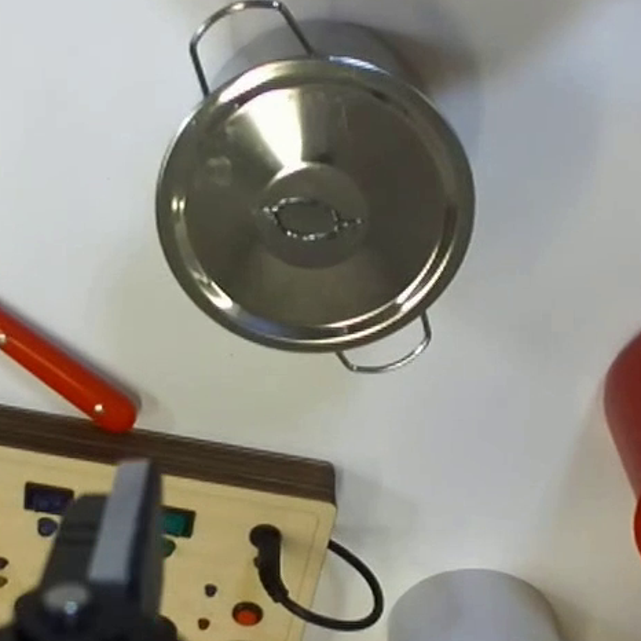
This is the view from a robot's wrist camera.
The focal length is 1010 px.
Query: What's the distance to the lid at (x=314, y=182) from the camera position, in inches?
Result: 12.3 inches
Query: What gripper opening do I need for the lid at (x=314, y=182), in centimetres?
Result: 9.9 centimetres
